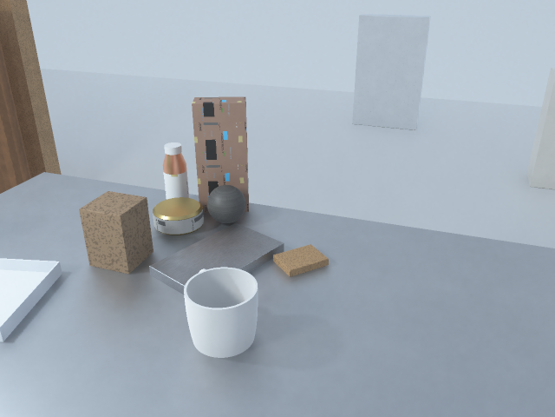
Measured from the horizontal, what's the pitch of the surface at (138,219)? Roughly 90°.
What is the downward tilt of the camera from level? Roughly 26°.
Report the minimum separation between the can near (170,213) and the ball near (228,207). Roughly 0.008 m.
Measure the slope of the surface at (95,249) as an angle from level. Roughly 90°.
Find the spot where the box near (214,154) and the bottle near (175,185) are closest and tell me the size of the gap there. Roughly 0.022 m.
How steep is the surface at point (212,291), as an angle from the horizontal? Roughly 87°.
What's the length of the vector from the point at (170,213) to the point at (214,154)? Roughly 0.127 m.
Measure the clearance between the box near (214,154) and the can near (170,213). Roughly 0.012 m.
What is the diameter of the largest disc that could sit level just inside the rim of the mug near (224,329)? Roughly 0.080 m.
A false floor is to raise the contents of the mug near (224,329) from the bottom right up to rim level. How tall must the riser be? Roughly 0.068 m.
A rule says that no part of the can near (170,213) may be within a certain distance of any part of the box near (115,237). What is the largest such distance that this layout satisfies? Roughly 0.053 m.
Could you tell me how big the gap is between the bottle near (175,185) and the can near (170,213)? Roughly 0.017 m.
